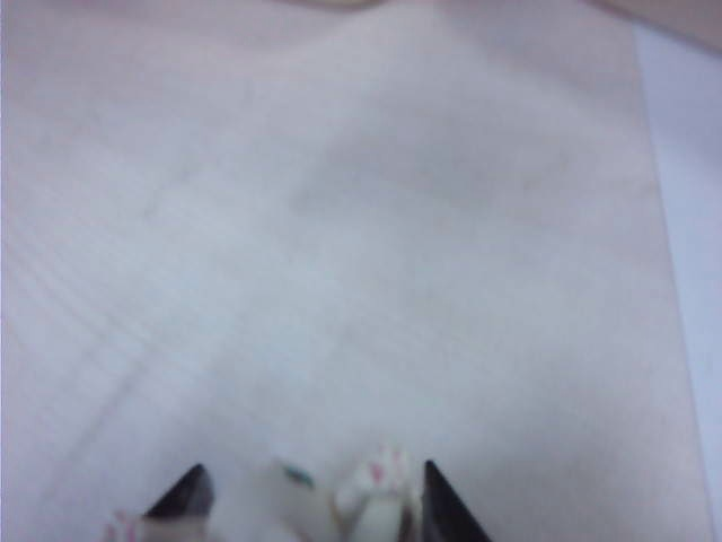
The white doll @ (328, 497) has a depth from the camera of 11.6 cm.
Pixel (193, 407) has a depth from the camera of 13.6 cm.
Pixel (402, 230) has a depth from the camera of 14.8 cm.
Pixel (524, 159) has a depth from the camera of 15.1 cm.
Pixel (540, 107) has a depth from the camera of 15.8 cm.
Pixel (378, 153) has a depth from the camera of 16.4 cm.
